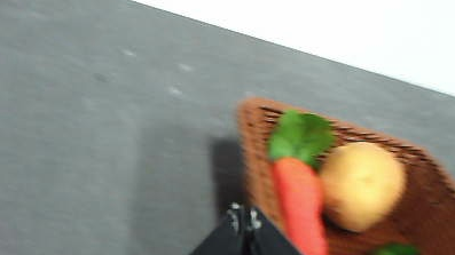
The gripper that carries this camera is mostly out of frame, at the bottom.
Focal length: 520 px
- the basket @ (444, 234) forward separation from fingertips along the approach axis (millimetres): 258
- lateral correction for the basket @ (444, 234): right
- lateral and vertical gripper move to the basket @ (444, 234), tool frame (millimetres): 159 right, 164 down
